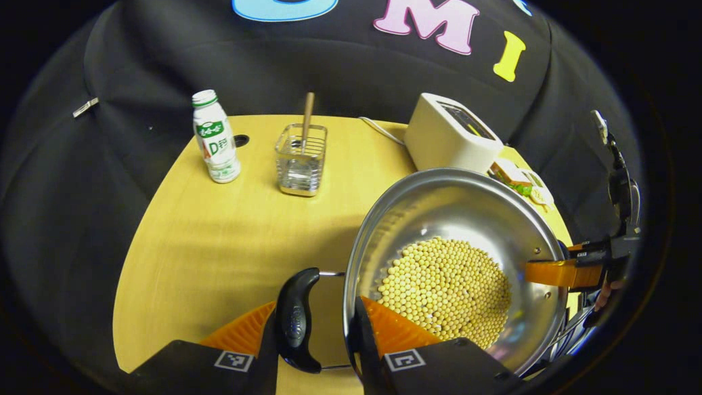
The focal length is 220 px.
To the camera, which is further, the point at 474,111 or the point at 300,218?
the point at 474,111

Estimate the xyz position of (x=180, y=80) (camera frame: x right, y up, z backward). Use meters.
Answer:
(-0.490, 0.416, -0.407)

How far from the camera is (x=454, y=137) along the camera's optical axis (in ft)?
1.163

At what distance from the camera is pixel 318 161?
0.332m

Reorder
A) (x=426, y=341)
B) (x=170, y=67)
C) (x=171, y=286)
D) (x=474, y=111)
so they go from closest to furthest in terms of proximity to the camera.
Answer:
(x=426, y=341) → (x=171, y=286) → (x=170, y=67) → (x=474, y=111)

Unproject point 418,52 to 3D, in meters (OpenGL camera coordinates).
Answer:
(0.221, 0.484, -0.487)

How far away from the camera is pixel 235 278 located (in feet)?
0.841

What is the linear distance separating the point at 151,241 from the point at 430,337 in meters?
0.413

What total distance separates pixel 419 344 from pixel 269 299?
0.789 ft

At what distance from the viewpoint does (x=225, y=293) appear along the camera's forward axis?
0.237m

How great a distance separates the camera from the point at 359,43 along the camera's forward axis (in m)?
0.470

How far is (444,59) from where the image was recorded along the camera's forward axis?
0.502m

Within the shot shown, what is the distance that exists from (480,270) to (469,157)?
0.784ft

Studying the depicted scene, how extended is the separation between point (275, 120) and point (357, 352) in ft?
2.055

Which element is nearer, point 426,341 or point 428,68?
point 426,341

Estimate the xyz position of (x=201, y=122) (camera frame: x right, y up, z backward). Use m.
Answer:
(-0.224, 0.135, -0.257)

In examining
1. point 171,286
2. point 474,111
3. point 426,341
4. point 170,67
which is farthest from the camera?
point 474,111

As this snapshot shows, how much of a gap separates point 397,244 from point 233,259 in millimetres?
236

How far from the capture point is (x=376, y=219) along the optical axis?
5.99 inches

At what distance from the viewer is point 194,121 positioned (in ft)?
0.834

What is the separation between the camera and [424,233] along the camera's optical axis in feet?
0.735

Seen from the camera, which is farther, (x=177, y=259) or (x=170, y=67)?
(x=170, y=67)

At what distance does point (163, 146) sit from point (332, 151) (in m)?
0.640
